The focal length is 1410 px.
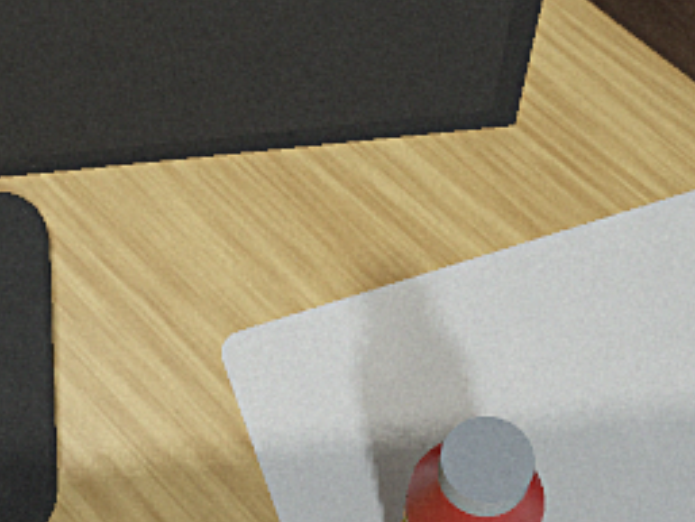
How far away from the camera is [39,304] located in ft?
1.972

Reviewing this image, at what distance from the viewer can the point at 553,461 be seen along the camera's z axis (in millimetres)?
581

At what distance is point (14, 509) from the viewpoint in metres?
0.554

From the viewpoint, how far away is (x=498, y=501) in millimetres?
447

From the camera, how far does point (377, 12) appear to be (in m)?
0.422
